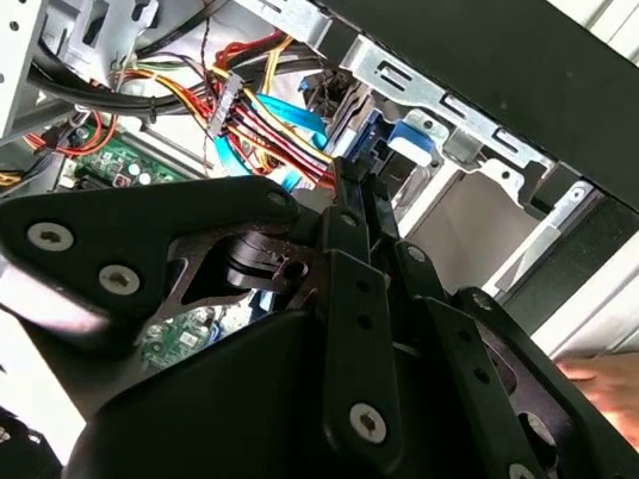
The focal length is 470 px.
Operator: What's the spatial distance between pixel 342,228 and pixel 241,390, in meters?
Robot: approximately 0.057 meters
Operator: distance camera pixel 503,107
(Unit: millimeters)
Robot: approximately 152 millimeters
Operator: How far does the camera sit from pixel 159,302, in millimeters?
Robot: approximately 72 millimeters
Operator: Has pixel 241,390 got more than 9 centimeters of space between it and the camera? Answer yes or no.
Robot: no
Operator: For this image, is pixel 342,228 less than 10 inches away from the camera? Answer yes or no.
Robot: yes
